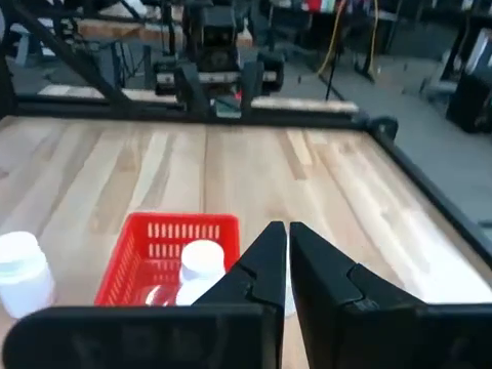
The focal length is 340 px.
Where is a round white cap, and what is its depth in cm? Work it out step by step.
Position in the image: (201, 257)
Edge pixels: (181, 261), (223, 259)
Size in pixels = sqrt((223 - 181)**2 + (261 - 259)**2) = 42 px
Physical size ~ 3.5 cm
Distance from the camera = focal length * physical size / size in pixels = 340 * 3.5 / 42 = 28.3 cm
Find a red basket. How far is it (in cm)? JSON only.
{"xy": [156, 234], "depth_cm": 35.5}
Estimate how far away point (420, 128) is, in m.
3.256
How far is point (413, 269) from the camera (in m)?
0.402
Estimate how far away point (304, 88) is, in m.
3.913
